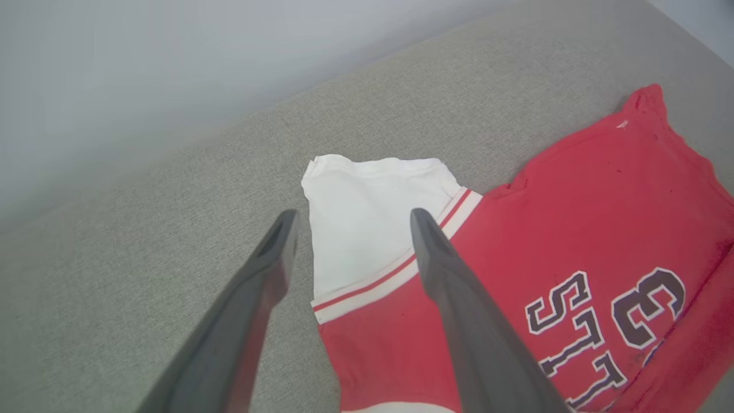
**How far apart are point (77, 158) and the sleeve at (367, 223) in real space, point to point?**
around 40.8cm

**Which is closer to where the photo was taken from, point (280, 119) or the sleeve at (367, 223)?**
the sleeve at (367, 223)

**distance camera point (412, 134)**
around 30.2cm

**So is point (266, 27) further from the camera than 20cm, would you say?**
yes

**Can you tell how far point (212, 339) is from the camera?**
around 6.2cm

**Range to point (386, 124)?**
around 30.8cm

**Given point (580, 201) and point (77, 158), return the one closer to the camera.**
point (580, 201)

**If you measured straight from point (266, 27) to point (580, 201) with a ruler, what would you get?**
around 41.9cm

